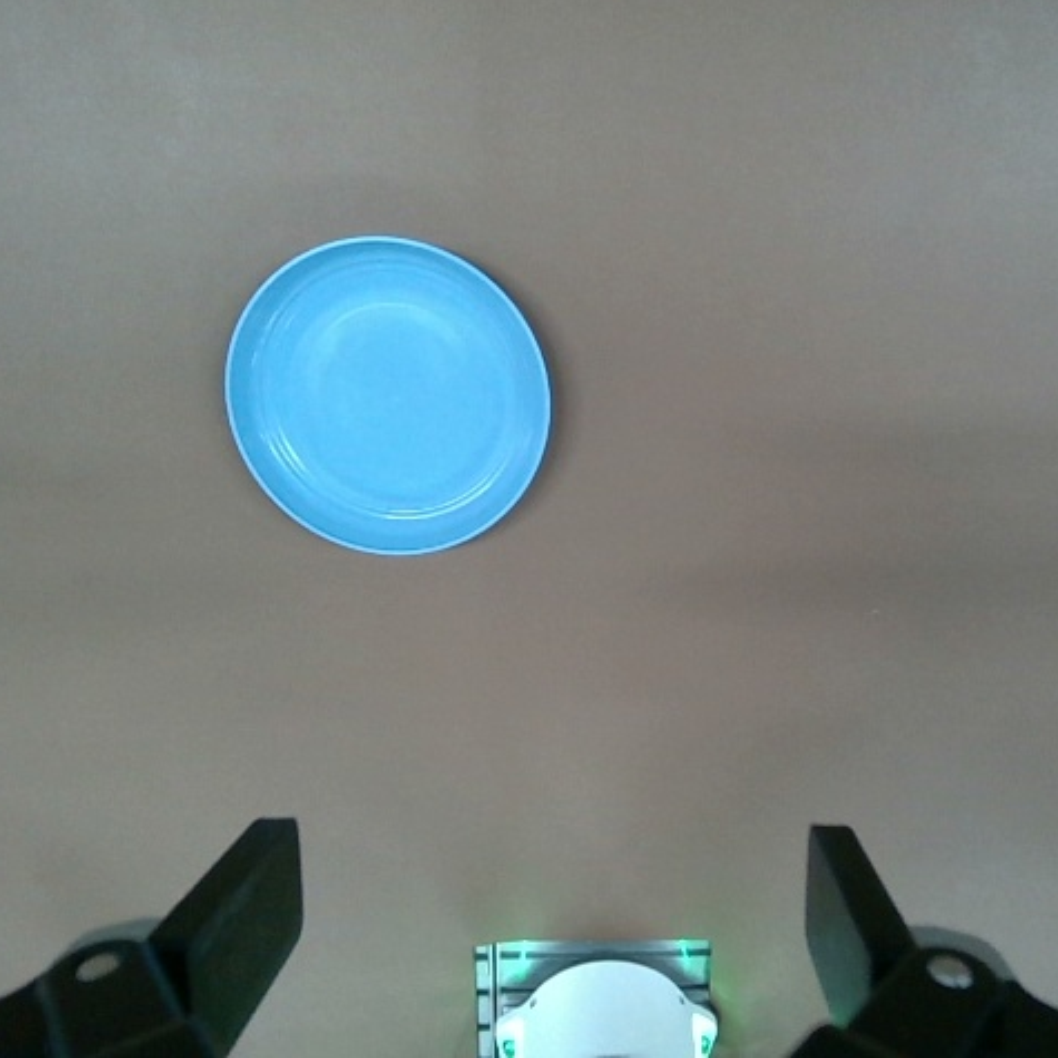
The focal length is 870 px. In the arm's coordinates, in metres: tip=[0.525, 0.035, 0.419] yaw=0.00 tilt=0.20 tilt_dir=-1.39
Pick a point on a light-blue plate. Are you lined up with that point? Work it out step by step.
Light-blue plate: pixel (386, 377)
Going straight down, the gripper lands at: (570, 422)
Gap right in the picture ≈ -0.115 m
Gap up in the picture ≈ 0.032 m
Picture right, in the arm's axes = (cos(yaw), sin(yaw)) = (cos(0.00), sin(0.00)) = (1.000, 0.000)
Picture up, in the arm's axes = (-sin(yaw), cos(yaw)) = (0.000, 1.000)
Move = gap right × picture right + gap up × picture up = -0.115 × (1.000, 0.000) + 0.032 × (0.000, 1.000) = (-0.115, 0.032) m
Goal = tip + move = (0.525, 0.035) + (-0.115, 0.032) = (0.410, 0.067) m
Distance to move = √((-0.115)² + 0.032²) = 0.119 m
Lined up (within 0.02 m)? 0.119 ≥ 0.02, so no
